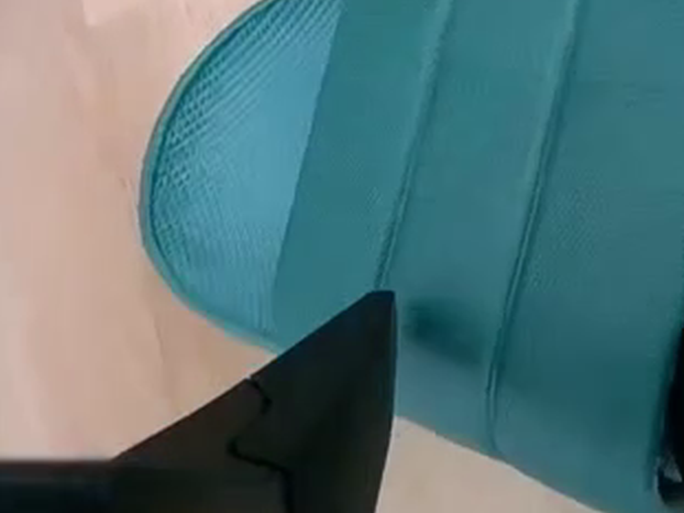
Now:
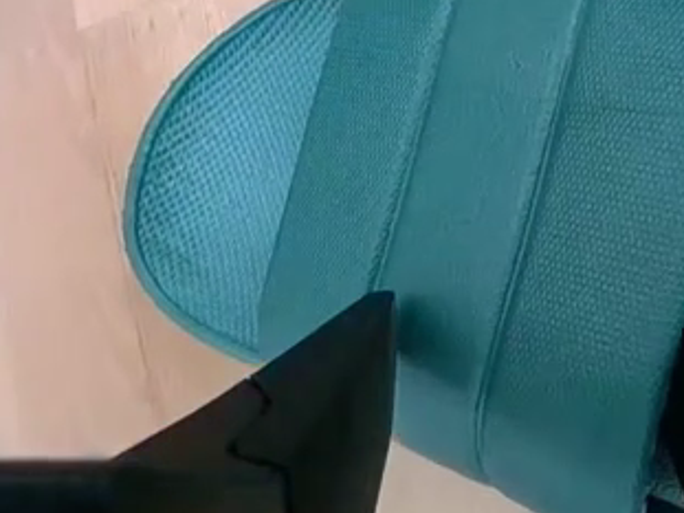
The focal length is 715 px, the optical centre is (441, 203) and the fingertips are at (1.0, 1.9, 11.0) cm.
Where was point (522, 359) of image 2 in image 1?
[531, 341]
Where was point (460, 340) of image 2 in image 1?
[470, 323]
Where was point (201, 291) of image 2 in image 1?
[217, 280]
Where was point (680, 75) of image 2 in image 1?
[680, 55]
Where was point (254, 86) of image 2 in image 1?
[262, 76]
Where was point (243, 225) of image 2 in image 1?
[256, 214]
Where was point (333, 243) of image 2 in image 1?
[343, 229]
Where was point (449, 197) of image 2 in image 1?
[456, 180]
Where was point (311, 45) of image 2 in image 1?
[317, 33]
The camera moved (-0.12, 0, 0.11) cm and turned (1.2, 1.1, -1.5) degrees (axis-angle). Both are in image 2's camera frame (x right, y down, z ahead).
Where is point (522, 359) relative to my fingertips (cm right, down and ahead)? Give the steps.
In image 1: (531, 341)
Lens distortion: small
Corrected for the turn = (531, 341) rotated by (-1.2, -1.1, 1.5) degrees = (514, 358)
Shift in x = 514 - 522 = -8 px, too small to triangulate
Depth by eye: about 10.1 cm
Right of the camera = (x - centre x) * depth / focal length = (522 - 441) * 10.1 / 715 = 1.1 cm
Down from the camera = (y - centre y) * depth / focal length = (359 - 203) * 10.1 / 715 = 2.2 cm
Offset = (right, down, depth) - fingertips = (1.1, 2.2, 10.1) - (1.0, 1.9, 11.0) = (0.1, 0.3, -0.9) cm
Between the fingers? yes
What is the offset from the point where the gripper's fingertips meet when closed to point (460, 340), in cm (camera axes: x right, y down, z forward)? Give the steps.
In image 1: (470, 323)
Lens distortion: small
Corrected for the turn = (470, 323) rotated by (-1.2, -1.1, 1.5) degrees = (453, 339)
Shift in x = 453 - 460 = -7 px, too small to triangulate
Depth by eye: about 10.6 cm
Right of the camera = (x - centre x) * depth / focal length = (460 - 441) * 10.6 / 715 = 0.3 cm
Down from the camera = (y - centre y) * depth / focal length = (340 - 203) * 10.6 / 715 = 2.0 cm
Offset = (right, down, depth) - fingertips = (0.3, 2.0, 10.6) - (1.0, 1.9, 11.0) = (-0.7, 0.1, -0.4) cm
Between the fingers? yes
